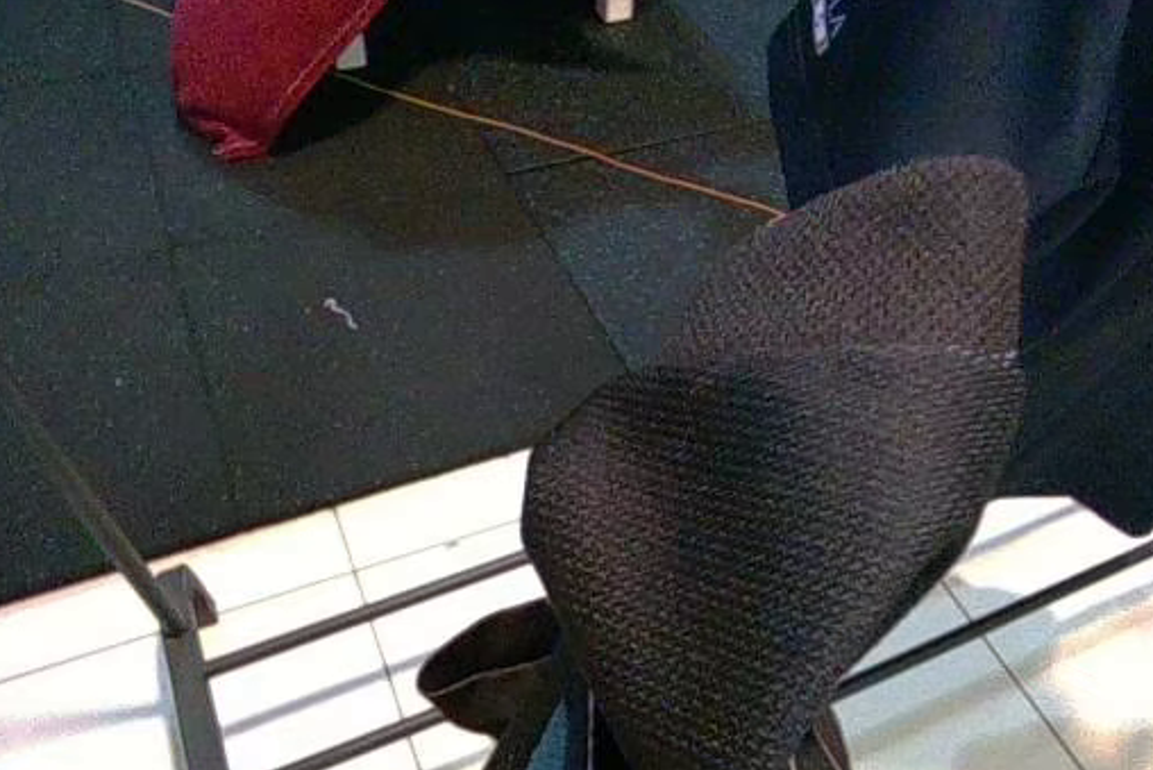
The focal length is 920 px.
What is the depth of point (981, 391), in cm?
8.3
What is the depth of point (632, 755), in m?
0.070
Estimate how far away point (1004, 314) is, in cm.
8.4
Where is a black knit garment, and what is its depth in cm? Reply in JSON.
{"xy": [756, 496], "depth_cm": 7.4}
